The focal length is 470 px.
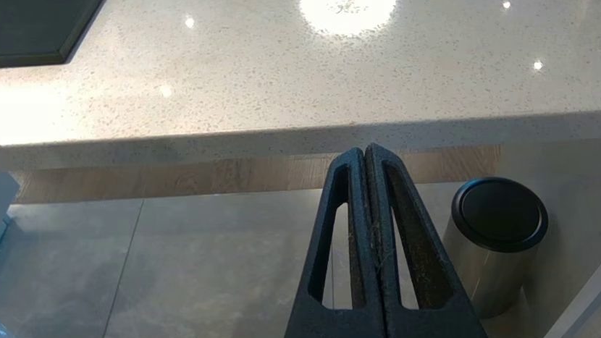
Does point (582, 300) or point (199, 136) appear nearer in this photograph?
point (199, 136)

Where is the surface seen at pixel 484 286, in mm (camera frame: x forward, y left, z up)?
(1021, -420, -271)

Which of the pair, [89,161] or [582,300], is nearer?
[89,161]

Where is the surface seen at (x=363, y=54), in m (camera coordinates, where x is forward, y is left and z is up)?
(0.504, -0.069, 0.123)

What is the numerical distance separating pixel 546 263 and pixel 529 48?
0.69 m

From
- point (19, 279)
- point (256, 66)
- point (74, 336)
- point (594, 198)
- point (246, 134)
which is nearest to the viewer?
point (246, 134)

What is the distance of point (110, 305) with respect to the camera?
1.24 m

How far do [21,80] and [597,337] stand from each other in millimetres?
1000

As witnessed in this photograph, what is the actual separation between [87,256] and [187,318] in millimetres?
380

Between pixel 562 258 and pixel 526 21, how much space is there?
24.37 inches

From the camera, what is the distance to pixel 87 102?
0.49 meters

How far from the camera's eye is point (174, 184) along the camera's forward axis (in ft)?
4.91

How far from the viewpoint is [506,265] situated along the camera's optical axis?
3.117 ft

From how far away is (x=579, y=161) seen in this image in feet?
2.77

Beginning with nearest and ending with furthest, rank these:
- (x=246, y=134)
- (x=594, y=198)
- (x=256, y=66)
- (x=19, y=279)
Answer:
(x=246, y=134), (x=256, y=66), (x=594, y=198), (x=19, y=279)

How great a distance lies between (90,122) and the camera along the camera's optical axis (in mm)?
470

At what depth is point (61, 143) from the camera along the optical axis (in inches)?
18.02

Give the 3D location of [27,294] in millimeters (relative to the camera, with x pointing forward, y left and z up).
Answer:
(1288, 740, -343)

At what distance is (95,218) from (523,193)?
1.21m

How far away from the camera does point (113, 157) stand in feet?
1.54

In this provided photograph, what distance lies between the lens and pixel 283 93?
0.47m

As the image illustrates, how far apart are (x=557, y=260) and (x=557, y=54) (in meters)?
0.64

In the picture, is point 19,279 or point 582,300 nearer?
point 582,300
